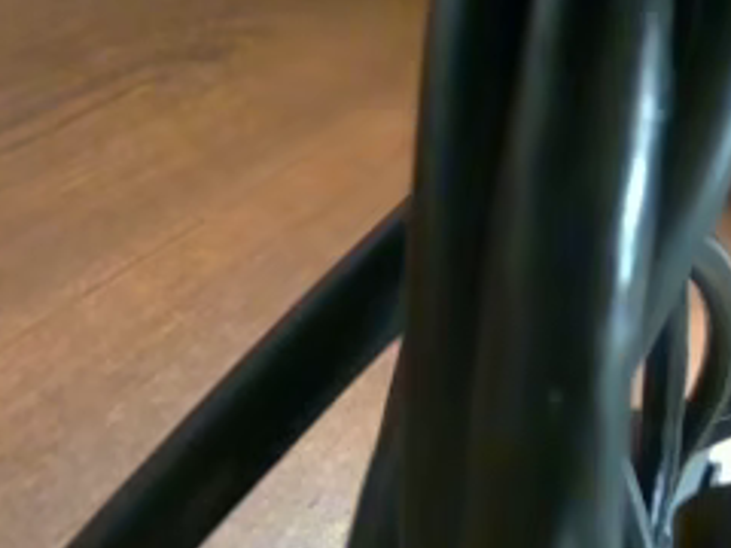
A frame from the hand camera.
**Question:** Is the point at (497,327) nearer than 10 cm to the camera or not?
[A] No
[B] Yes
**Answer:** [B] Yes

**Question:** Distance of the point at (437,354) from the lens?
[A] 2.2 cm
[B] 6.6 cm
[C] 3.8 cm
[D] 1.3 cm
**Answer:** [B] 6.6 cm

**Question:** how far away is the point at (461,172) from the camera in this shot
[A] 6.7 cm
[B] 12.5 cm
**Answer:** [A] 6.7 cm

